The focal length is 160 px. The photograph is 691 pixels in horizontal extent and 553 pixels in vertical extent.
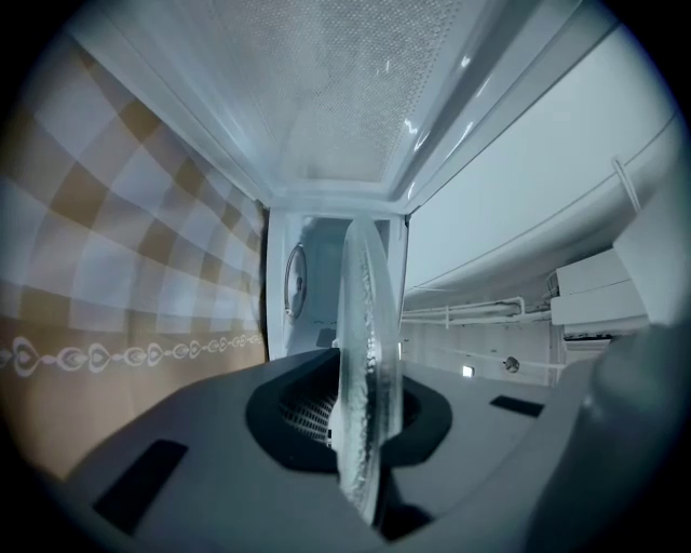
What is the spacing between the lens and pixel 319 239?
1.665 ft

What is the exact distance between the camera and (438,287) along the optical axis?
2.533 m

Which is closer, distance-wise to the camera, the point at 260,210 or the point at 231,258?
the point at 231,258

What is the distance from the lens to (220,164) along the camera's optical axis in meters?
0.119

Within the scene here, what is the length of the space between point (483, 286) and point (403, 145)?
120.56 inches

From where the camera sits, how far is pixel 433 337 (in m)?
3.846

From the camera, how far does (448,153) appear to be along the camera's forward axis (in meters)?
0.100

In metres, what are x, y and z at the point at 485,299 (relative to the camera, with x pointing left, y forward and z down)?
(-2.259, 2.142, 0.403)

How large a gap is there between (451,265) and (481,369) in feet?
7.816

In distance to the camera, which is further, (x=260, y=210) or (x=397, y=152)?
(x=260, y=210)

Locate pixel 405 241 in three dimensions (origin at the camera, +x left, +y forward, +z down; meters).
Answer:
(-0.098, 0.254, -0.055)

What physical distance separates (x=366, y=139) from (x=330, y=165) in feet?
0.168

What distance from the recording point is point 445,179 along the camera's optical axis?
13.5 cm

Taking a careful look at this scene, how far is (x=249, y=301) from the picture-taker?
0.774 feet

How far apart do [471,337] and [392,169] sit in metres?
3.767

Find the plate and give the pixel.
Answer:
(362,323)

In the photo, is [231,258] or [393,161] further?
[231,258]

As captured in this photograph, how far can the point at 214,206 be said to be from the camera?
0.141 meters
